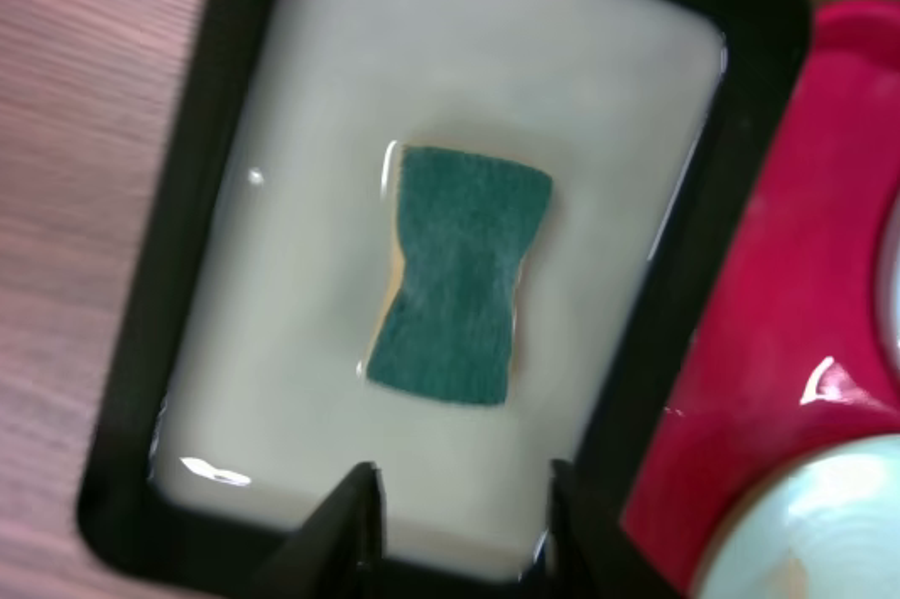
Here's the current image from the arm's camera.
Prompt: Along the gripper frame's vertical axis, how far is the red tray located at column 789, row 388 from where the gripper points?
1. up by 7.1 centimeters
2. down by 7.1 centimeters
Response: 2

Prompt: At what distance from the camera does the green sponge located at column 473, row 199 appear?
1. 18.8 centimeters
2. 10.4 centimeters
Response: 1

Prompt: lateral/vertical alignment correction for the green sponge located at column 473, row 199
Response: Right by 0.4 centimeters; up by 1.9 centimeters.

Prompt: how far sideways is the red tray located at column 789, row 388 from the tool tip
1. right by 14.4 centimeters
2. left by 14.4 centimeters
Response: 1

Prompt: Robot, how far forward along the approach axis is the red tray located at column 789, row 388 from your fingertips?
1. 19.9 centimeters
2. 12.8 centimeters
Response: 2

